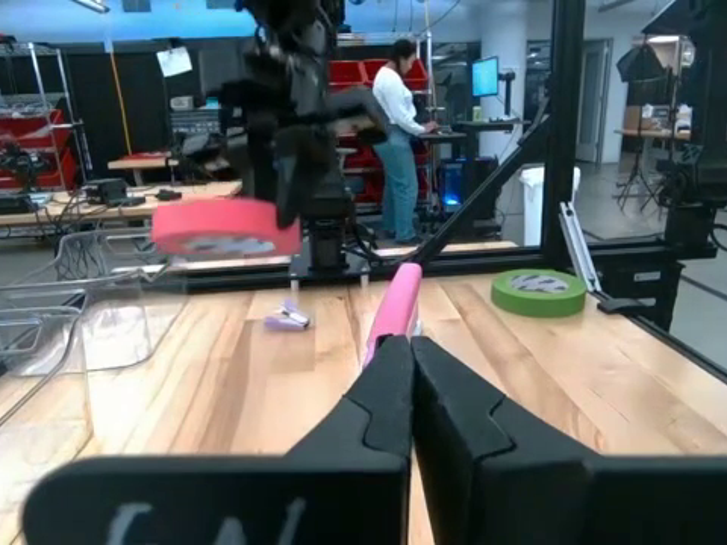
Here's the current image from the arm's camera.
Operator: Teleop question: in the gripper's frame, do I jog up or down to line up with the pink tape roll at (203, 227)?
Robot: down
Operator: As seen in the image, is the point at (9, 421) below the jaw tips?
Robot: yes
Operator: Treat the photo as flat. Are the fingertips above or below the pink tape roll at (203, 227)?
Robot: below
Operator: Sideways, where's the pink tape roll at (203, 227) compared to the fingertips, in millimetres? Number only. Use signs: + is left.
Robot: +131
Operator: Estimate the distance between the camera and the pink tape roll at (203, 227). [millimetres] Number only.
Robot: 359
